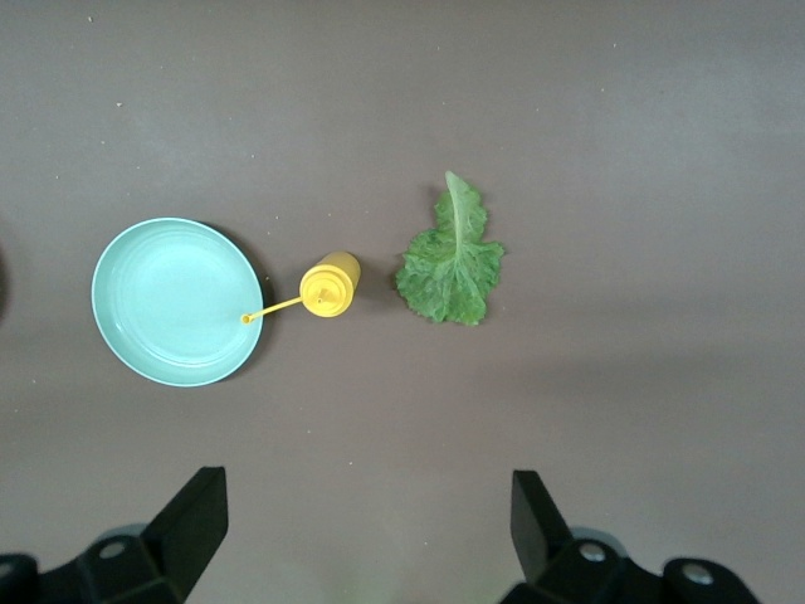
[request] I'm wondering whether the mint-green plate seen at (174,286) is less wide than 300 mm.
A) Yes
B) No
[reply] A)
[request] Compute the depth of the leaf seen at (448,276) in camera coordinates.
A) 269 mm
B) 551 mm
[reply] B)
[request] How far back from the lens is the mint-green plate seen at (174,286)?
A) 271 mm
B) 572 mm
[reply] B)
